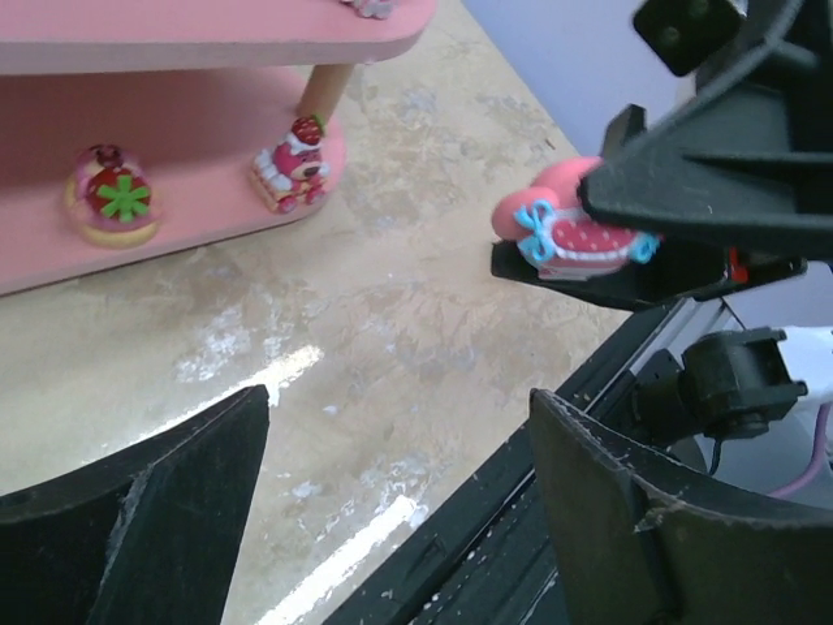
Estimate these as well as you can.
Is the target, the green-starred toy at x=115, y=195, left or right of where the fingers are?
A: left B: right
A: left
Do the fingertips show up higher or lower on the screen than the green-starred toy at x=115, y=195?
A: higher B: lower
B: lower
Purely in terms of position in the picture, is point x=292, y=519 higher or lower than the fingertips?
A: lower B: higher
A: lower
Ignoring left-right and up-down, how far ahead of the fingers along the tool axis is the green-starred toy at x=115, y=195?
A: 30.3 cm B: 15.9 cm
B: 15.9 cm
